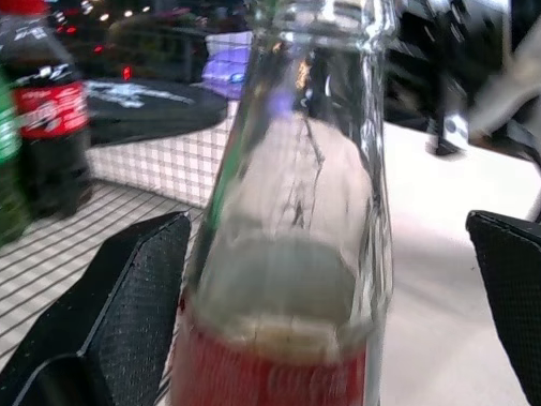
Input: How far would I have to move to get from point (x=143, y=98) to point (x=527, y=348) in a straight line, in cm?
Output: I get 57.5 cm.
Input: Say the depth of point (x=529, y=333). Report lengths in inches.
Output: It's roughly 2.9 in from the lens.
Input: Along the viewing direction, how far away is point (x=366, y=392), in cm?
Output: Roughly 9.7 cm from the viewpoint.
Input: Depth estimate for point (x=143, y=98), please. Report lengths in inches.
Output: Depth: 22.7 in.
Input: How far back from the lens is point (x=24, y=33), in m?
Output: About 0.283 m.
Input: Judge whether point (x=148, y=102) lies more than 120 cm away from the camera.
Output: No
